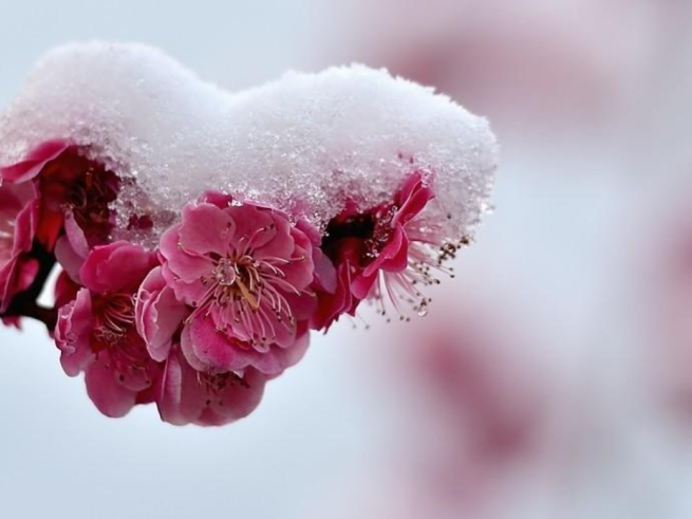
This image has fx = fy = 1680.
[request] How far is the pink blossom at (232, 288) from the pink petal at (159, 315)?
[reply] 1.2 centimetres.
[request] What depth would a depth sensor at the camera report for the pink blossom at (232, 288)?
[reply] 24.8 centimetres.
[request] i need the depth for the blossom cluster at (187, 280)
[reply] 24.2 centimetres.
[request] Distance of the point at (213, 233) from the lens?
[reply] 24.5 centimetres.
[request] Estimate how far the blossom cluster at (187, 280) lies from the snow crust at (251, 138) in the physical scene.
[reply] 2.6 centimetres.
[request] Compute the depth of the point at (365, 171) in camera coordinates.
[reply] 25.3 centimetres.
